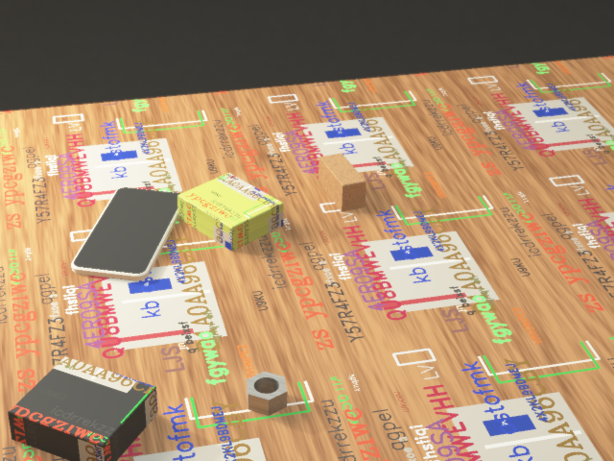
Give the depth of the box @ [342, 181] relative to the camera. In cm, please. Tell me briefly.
About 126 centimeters from the camera.
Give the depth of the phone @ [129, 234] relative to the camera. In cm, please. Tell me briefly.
About 122 centimeters from the camera.
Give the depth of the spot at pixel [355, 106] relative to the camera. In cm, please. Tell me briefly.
About 148 centimeters from the camera.
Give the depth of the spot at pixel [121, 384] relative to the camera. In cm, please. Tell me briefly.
About 99 centimeters from the camera.
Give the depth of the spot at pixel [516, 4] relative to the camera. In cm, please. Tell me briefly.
About 381 centimeters from the camera.
